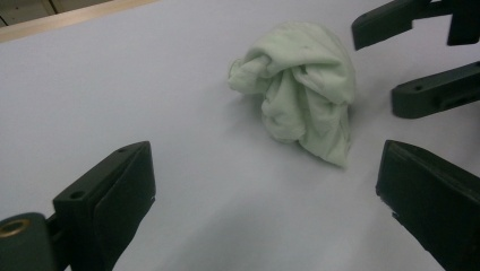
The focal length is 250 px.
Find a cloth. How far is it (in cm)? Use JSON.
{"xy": [300, 90], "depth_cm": 15.1}
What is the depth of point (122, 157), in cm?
7.3
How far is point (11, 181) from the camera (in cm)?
15.2
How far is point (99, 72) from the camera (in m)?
0.23
